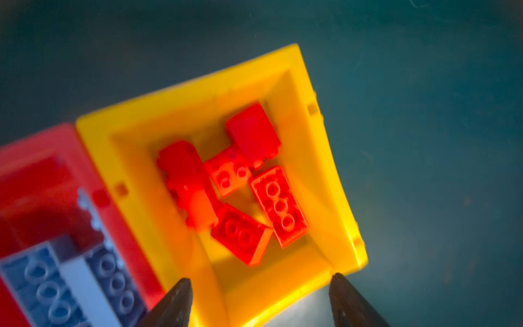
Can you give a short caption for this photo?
Toy bricks sorted into colourful bins
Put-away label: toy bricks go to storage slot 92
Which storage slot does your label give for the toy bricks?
The label says the toy bricks go to storage slot 92.
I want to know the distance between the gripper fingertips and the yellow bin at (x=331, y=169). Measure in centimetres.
Roughly 7.8 cm.
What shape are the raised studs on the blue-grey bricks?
Round
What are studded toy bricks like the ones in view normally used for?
They are normally snapped together to build toy models and structures.
